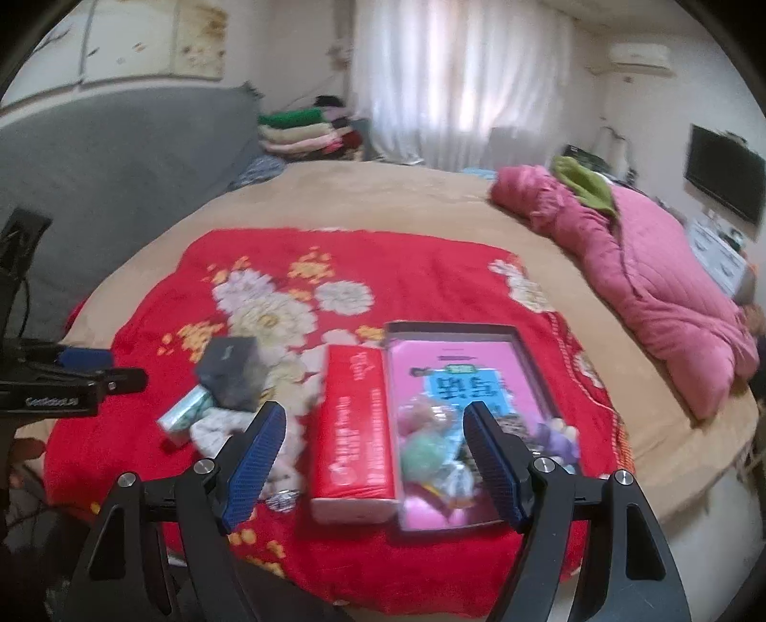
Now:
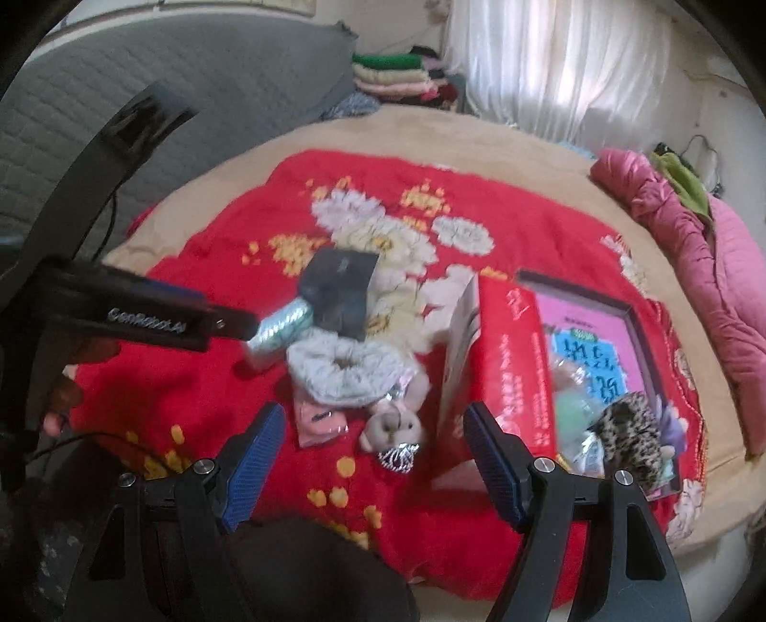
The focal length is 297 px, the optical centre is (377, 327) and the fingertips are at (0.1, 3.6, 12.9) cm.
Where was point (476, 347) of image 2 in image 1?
[323, 410]
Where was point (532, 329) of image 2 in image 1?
[372, 386]
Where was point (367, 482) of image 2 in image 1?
[266, 522]
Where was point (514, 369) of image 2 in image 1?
[352, 424]
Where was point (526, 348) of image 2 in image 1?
[365, 404]
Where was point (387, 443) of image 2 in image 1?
[270, 492]
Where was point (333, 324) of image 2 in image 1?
[228, 402]
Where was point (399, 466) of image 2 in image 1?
[280, 508]
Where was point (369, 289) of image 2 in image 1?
[251, 369]
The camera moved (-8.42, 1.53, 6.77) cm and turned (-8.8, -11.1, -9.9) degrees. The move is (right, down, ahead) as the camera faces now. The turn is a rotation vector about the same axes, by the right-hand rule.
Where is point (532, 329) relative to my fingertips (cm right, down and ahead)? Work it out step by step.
Match in image 1: (372, 386)
Lens distortion: too large to triangulate
Estimated depth ~ 22.8 cm
Right of the camera ~ 13.2 cm
Down from the camera ~ 0.2 cm
From the fingertips = (right, down, depth) - fingertips = (13.2, 0.2, 22.8) - (0.1, 3.6, 12.9) = (13.1, -3.4, 9.9) cm
Would closing now pinch that exact spot? no
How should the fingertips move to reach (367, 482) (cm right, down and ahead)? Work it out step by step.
Match in image 1: (266, 522)
Lens distortion: too large to triangulate
Estimated depth ~ 22.0 cm
Right of the camera ~ -0.8 cm
Down from the camera ~ 12.7 cm
From the fingertips = (right, down, depth) - fingertips = (-0.8, 12.7, 22.0) - (0.1, 3.6, 12.9) = (-0.9, 9.1, 9.1) cm
Would closing now pinch that exact spot? no
